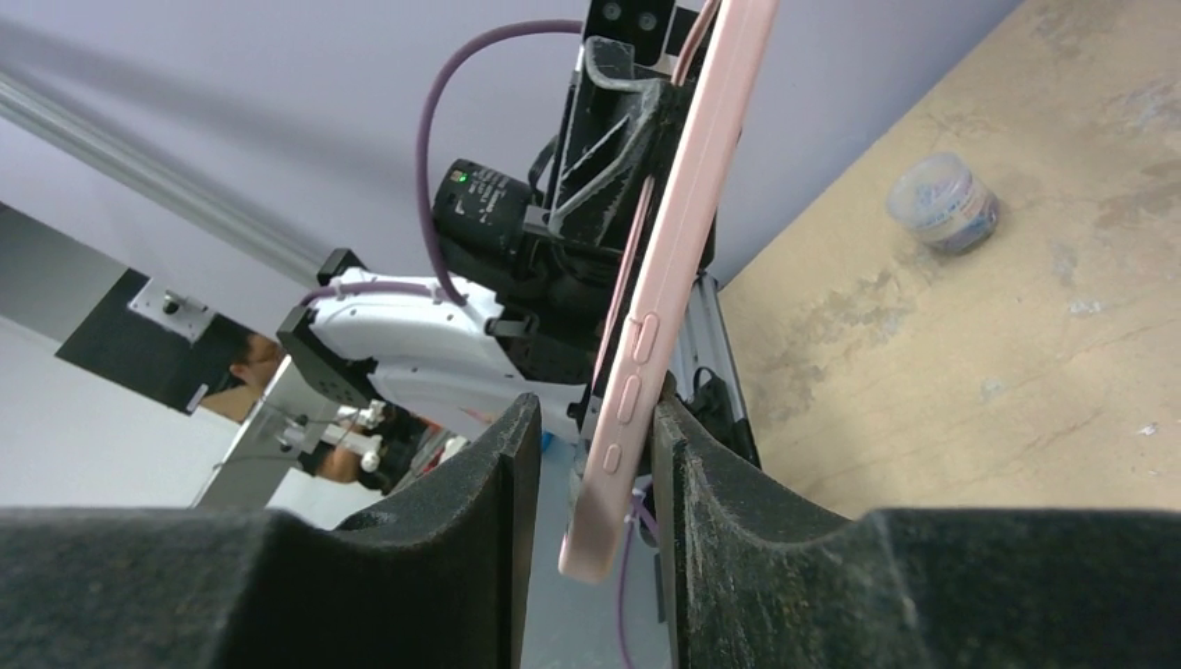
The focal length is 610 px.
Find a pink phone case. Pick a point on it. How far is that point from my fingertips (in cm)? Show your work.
Where the fingertips would meet: pixel (595, 406), depth ≈ 15.0 cm
Pink phone case: pixel (637, 396), depth ≈ 13.2 cm
Forward = object depth - fingertip depth = 13.2 - 15.0 = -1.8 cm
Right of the fingertips ≈ 0.9 cm
Down from the fingertips ≈ -0.4 cm
Straight-line distance = sqrt(forward^2 + right^2 + down^2) = sqrt((-1.8)^2 + 0.9^2 + (-0.4)^2) = 2.1 cm
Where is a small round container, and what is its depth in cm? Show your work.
Position in the image: (940, 202)
Opposite edges: (909, 170), (981, 241)
Size in the image = sqrt((981 - 909)^2 + (241 - 170)^2) = 101 px
True size ≈ 7.4 cm
Depth = focal length * true size / size in the image = 610 * 7.4 / 101 = 44.7 cm
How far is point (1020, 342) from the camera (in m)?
0.38
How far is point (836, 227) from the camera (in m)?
0.60
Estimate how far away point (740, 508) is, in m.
0.08
